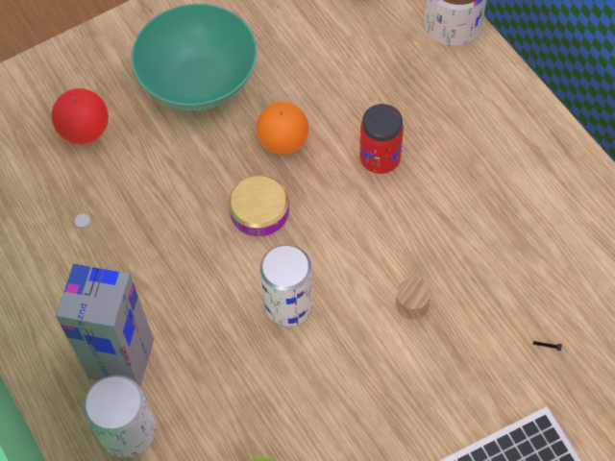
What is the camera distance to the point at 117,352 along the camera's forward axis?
1.41 m

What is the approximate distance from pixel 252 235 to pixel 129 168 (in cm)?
21.7

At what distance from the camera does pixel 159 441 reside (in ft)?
4.84

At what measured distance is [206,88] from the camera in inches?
68.15

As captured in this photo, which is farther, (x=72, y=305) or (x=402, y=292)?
(x=402, y=292)

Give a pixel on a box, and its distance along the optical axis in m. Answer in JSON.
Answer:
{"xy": [105, 323], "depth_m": 1.332}

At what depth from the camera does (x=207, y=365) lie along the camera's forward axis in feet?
5.00

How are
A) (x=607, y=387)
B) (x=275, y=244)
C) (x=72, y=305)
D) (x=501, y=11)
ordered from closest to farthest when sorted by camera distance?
1. (x=72, y=305)
2. (x=607, y=387)
3. (x=275, y=244)
4. (x=501, y=11)

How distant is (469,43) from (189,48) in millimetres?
432

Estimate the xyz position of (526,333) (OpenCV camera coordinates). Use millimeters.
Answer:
(294, 139, 1534)

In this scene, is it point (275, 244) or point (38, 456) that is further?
point (275, 244)

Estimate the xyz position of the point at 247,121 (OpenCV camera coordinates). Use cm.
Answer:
(-9.0, -16.3, 170.6)

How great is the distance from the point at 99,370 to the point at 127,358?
8.0 centimetres

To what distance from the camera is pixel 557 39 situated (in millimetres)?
1950

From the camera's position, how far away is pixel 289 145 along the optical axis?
163.2cm

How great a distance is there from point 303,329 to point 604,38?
0.71 metres

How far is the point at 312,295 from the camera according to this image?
60.42 inches

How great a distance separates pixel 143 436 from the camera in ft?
4.69
